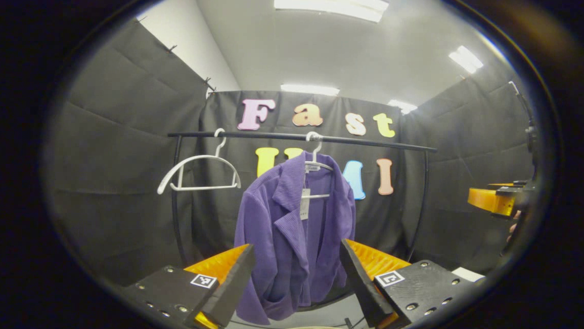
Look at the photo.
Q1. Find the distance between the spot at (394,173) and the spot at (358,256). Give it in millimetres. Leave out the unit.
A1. 1072

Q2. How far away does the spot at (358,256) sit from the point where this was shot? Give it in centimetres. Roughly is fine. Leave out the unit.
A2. 11

